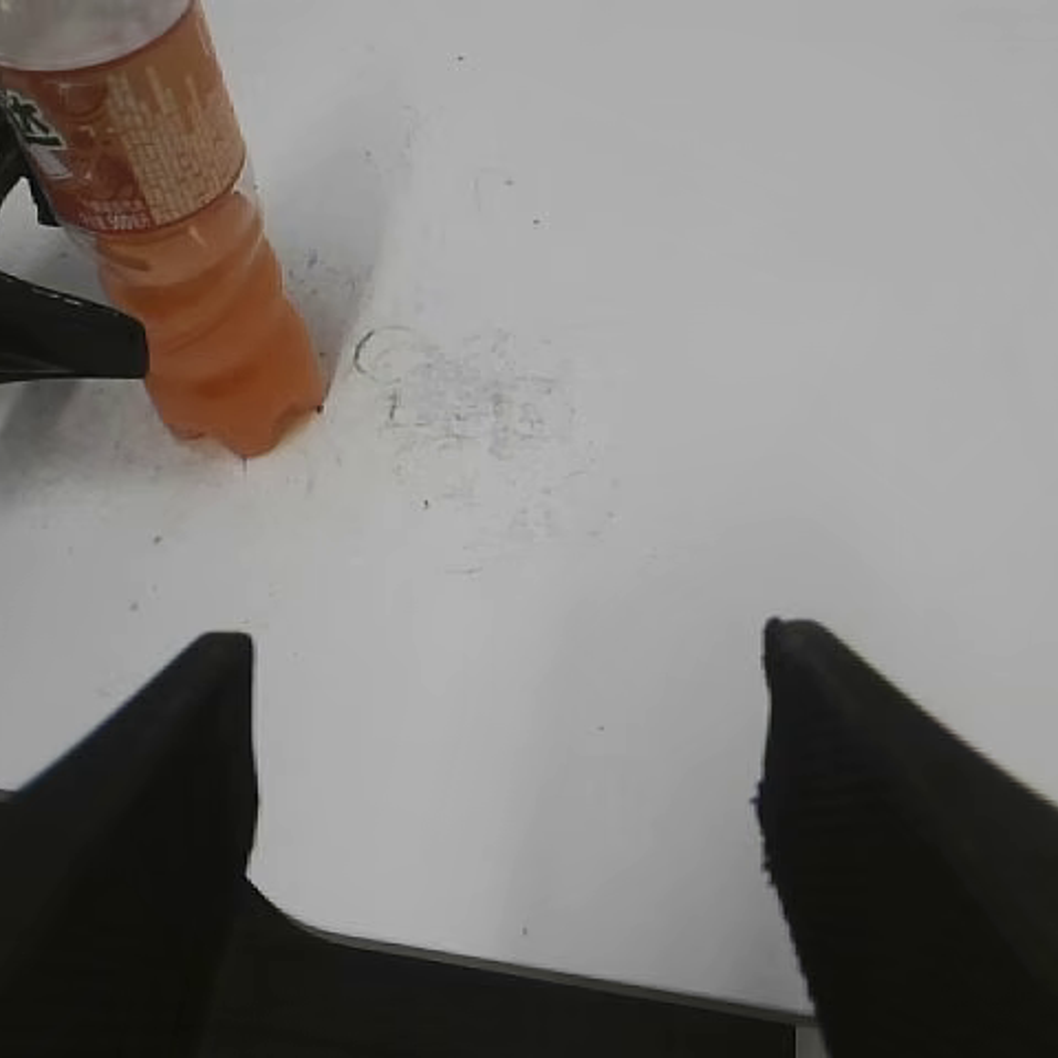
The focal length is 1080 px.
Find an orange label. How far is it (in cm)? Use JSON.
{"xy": [131, 142], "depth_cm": 28.0}
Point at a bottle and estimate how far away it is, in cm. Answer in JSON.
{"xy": [111, 89], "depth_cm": 26.8}
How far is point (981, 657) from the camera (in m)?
0.34
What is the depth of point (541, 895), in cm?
31.0
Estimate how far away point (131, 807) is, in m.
0.09
